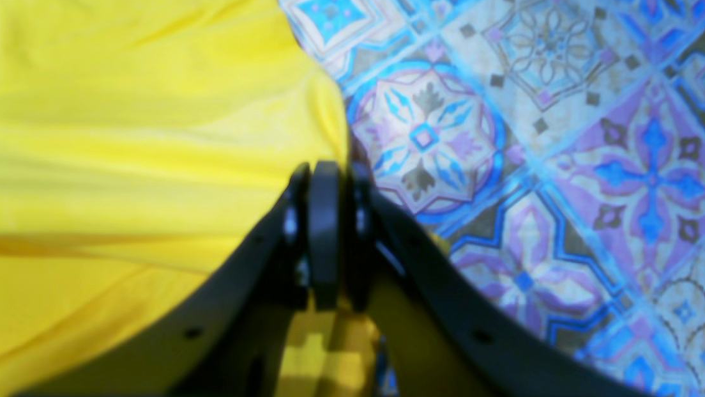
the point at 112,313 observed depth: 142mm
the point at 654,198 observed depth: 198mm
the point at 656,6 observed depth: 220mm
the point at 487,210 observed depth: 187mm
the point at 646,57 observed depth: 213mm
